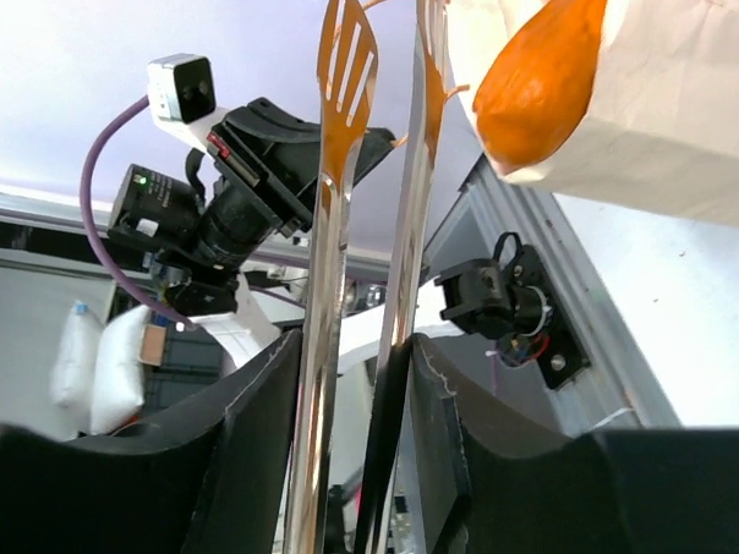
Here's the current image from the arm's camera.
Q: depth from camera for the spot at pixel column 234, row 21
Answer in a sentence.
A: It's about 23.3 inches away.
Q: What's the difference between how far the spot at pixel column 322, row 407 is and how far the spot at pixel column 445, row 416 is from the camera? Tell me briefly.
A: Roughly 2.1 inches farther from the camera.
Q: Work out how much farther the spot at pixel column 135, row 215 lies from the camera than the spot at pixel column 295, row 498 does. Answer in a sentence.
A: The gap is 9.6 inches.
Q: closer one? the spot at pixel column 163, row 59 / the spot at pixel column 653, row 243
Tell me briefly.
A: The spot at pixel column 163, row 59, I think.
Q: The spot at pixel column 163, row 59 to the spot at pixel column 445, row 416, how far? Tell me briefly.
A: Close to 13.8 inches.
